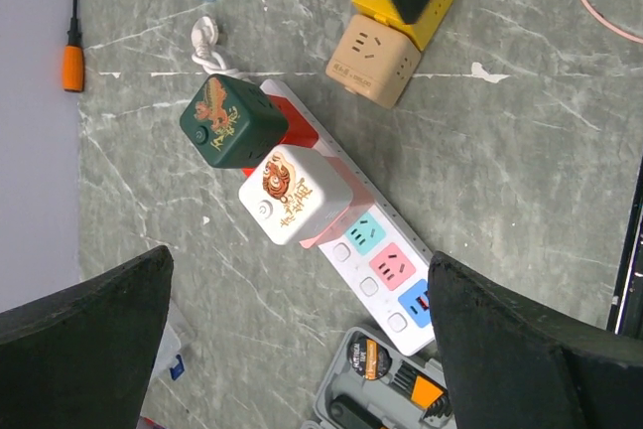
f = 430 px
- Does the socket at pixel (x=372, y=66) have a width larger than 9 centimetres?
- no
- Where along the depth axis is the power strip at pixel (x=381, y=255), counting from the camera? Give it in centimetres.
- about 40 centimetres
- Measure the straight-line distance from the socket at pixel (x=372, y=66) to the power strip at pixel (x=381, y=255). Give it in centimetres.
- about 17 centimetres
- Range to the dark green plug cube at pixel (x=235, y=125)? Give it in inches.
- about 13 inches
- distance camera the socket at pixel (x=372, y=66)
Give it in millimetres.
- about 353 millimetres
